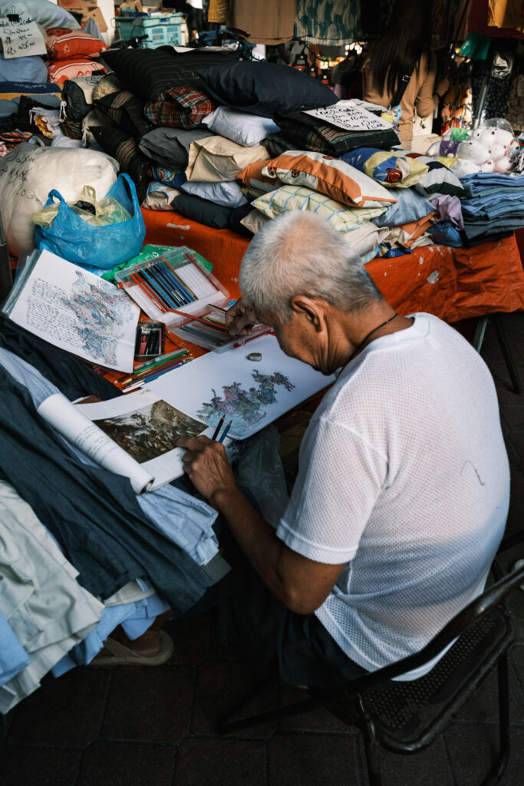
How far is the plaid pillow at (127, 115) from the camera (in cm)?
307.4
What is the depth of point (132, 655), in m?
1.72
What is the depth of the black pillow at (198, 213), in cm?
276.4
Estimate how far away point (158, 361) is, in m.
1.90
